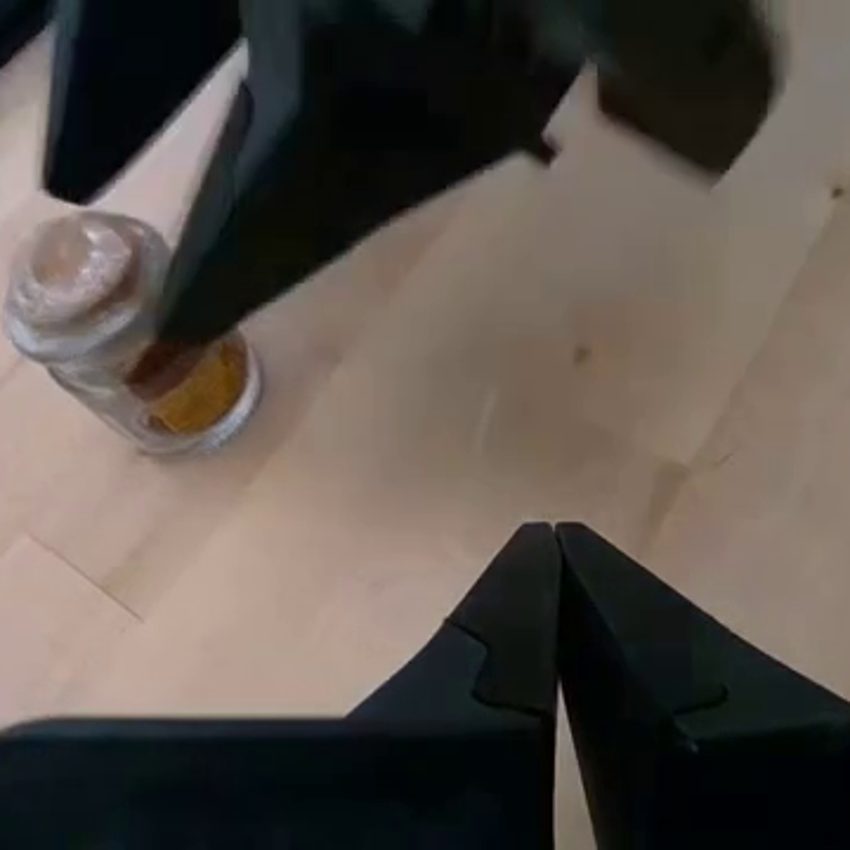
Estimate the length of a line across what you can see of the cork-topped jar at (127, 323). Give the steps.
Real size: about 6.3 cm
Edges: (26, 241), (244, 418)
Apparent size = sqrt((244 - 26)^2 + (418 - 241)^2) = 281 px
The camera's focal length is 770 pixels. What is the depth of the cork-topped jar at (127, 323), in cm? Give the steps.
Depth = focal length * real size / apparent size = 770 * 6.3 / 281 = 17.3 cm
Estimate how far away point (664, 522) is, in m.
0.171
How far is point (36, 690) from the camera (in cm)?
17.9
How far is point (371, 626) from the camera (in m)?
0.172
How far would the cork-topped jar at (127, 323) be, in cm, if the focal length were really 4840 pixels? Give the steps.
Depth = focal length * real size / apparent size = 4840 * 6.3 / 281 = 108.5 cm
